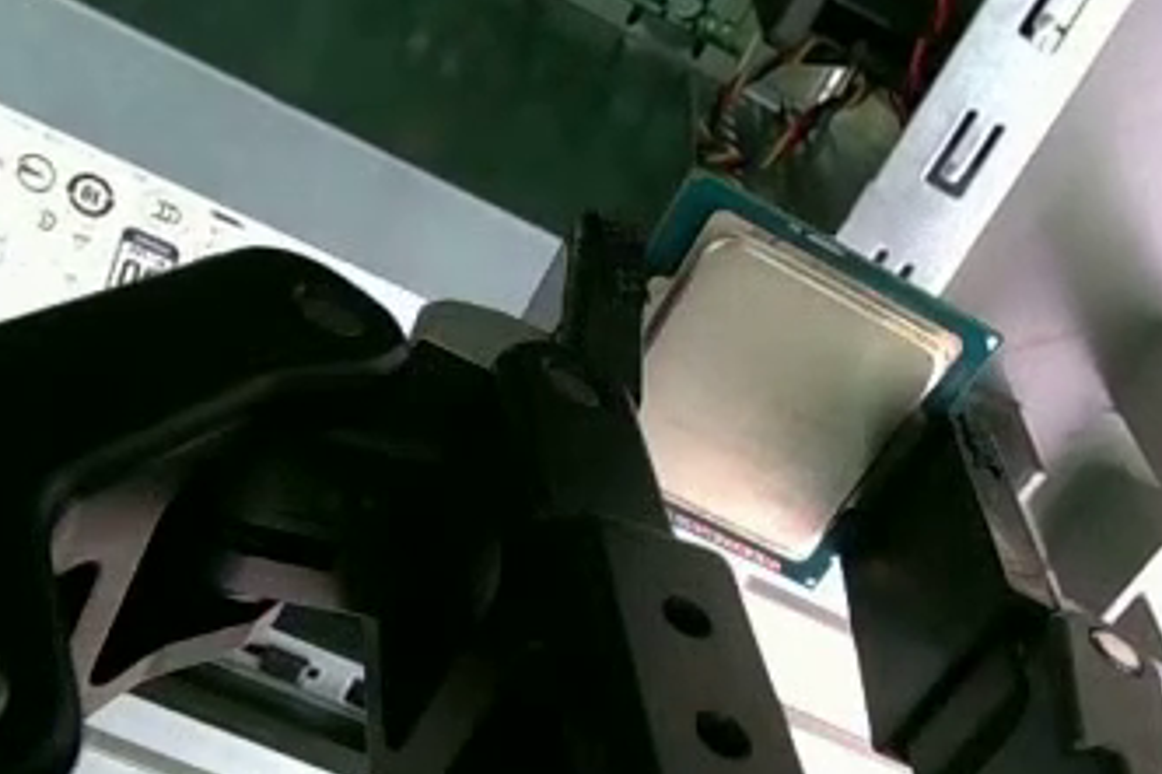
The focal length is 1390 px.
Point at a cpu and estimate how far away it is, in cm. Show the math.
Pixel: (796, 390)
Endpoints: (698, 519), (846, 253)
Size in the image = sqrt((846 - 698)^2 + (519 - 253)^2) = 304 px
Actual size: about 3.3 cm
Distance = focal length * actual size / size in the image = 1390 * 3.3 / 304 = 15.1 cm
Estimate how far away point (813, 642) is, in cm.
43.7
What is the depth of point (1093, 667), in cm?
11.3
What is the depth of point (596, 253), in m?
0.144
